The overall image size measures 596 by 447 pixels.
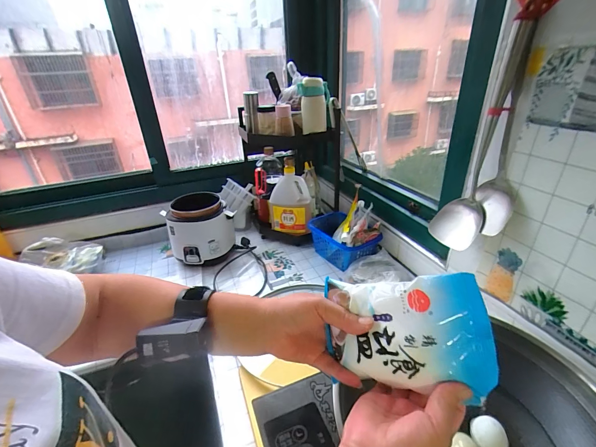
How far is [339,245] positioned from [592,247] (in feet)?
1.729

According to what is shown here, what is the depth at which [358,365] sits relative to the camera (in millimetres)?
302

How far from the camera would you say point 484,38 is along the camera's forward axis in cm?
53.6

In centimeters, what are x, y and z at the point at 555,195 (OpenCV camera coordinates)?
(39.6, -4.3, 45.9)

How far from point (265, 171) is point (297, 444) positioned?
0.865m

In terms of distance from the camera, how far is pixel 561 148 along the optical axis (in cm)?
44.0

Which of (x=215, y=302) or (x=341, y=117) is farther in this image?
(x=341, y=117)

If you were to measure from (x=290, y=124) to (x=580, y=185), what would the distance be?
68.8 centimetres

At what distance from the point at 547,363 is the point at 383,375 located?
30.4 centimetres

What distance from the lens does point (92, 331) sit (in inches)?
12.14

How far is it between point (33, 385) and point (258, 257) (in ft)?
2.637

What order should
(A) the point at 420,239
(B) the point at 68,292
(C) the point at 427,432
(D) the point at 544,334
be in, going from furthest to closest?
(A) the point at 420,239
(D) the point at 544,334
(B) the point at 68,292
(C) the point at 427,432

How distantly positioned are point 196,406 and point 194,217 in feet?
1.646

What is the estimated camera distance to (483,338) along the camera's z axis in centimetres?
25.7

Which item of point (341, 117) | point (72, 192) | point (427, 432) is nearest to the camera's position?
point (427, 432)

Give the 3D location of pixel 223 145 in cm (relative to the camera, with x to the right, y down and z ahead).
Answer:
(-28.3, -29.5, 113.7)

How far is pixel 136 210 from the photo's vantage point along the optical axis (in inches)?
43.07

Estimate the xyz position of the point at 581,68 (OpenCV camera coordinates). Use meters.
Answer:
(0.381, -0.208, 0.400)

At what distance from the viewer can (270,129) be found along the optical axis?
97.1 cm

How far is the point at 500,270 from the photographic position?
0.565 metres

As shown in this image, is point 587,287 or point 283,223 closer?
point 587,287

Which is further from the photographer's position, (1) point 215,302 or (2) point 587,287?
(2) point 587,287

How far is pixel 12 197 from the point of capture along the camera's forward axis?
3.253 feet
